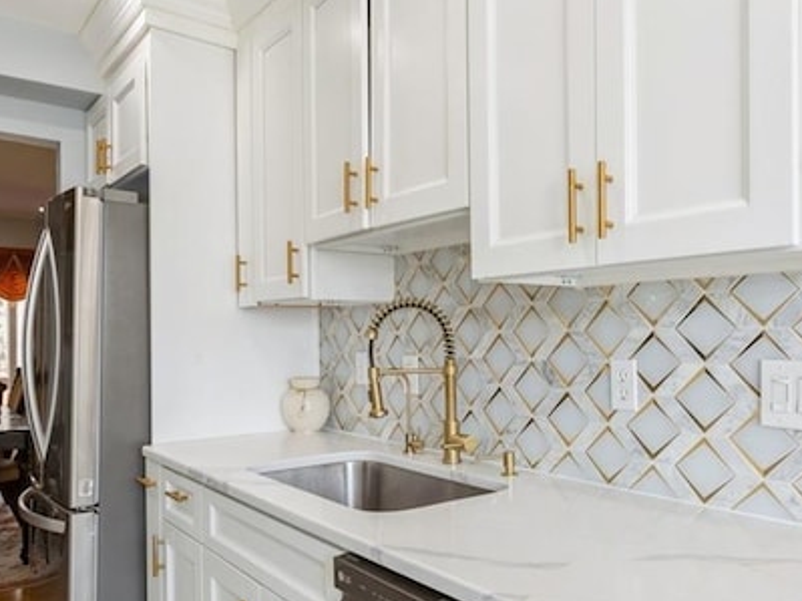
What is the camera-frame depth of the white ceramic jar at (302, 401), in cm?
256.4
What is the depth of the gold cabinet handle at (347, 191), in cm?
188.0
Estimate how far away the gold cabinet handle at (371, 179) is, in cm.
180.6
